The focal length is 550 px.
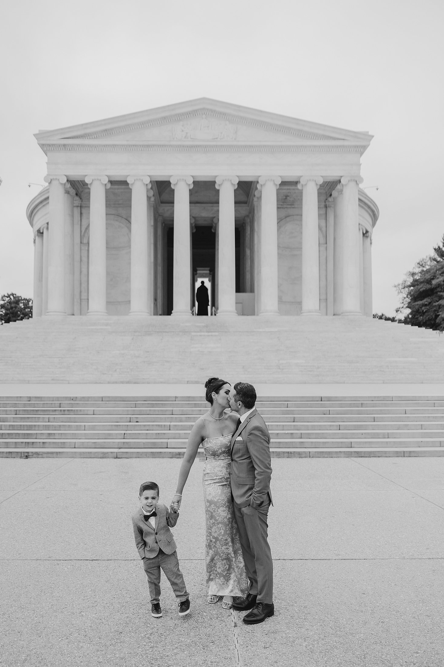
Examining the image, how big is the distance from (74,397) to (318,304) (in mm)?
27894

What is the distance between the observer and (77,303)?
49.3 m

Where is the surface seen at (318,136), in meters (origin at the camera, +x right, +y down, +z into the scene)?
(7.53, -15.34, 42.76)

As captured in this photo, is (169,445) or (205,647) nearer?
(205,647)

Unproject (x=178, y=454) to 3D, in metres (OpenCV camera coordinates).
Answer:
(-1.11, 3.09, 13.98)

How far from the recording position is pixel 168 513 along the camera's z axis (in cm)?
560

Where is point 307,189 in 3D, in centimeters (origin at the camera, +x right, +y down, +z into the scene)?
(671, -1128, 4301)

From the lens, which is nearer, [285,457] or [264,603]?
[264,603]

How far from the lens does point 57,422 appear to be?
53.2ft

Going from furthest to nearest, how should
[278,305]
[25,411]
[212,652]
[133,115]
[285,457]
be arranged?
[278,305]
[133,115]
[25,411]
[285,457]
[212,652]

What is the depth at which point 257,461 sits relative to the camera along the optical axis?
216 inches

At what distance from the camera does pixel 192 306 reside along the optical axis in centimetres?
6986

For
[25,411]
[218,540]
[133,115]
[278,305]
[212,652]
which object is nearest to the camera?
[212,652]

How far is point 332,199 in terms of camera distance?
49.5 metres

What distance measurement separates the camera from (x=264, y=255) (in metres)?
42.7

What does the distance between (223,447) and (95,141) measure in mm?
41009

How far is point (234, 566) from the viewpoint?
19.2 ft

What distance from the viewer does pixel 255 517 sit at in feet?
18.3

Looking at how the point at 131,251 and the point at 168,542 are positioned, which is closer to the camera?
the point at 168,542

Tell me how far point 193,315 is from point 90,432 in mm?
39706

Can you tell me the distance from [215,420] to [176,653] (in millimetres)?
2180

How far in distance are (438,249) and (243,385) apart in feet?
254

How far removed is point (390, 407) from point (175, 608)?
43.4 feet
